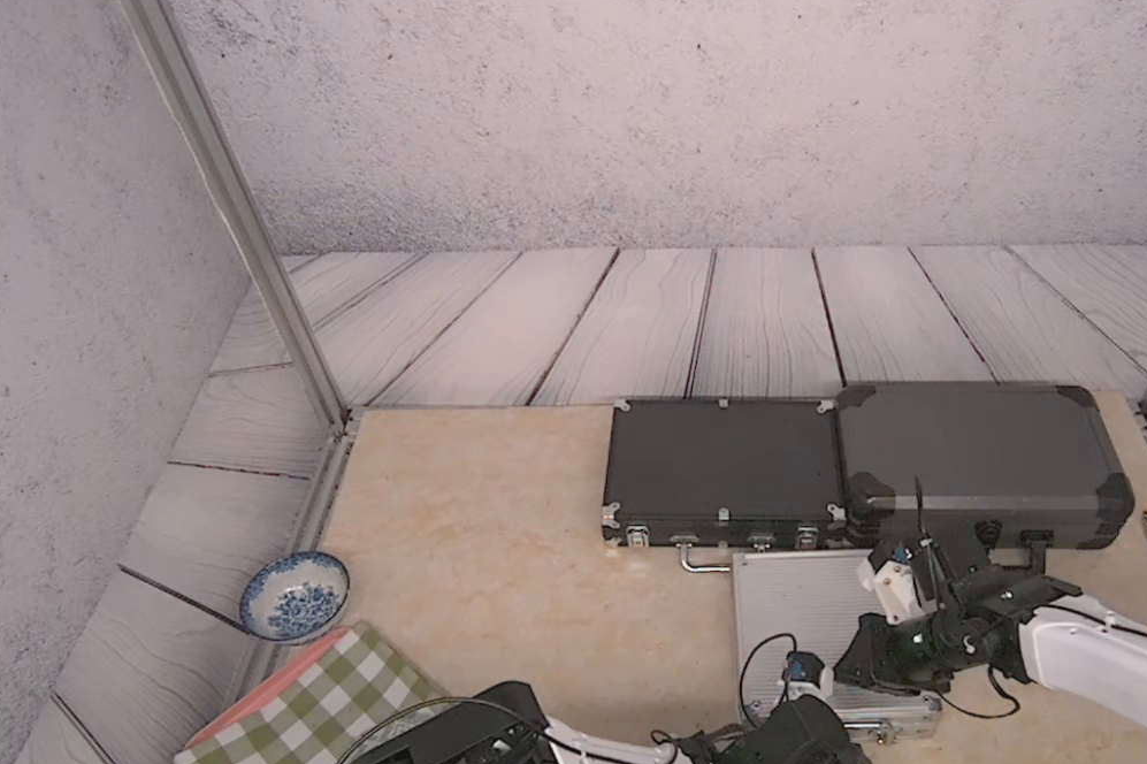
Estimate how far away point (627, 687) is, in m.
0.959
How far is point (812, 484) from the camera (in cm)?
107.5
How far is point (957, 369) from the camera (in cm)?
121.8
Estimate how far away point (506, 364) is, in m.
1.221
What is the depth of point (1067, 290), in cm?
112.9
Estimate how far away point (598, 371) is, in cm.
121.5
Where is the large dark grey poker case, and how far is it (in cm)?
(955, 456), 109.3 cm
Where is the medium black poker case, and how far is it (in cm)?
(705, 479), 107.8 cm
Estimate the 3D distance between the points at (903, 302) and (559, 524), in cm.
53.3
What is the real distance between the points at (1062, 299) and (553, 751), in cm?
93.0
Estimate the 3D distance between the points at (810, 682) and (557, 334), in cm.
61.0
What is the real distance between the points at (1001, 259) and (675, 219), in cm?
41.3
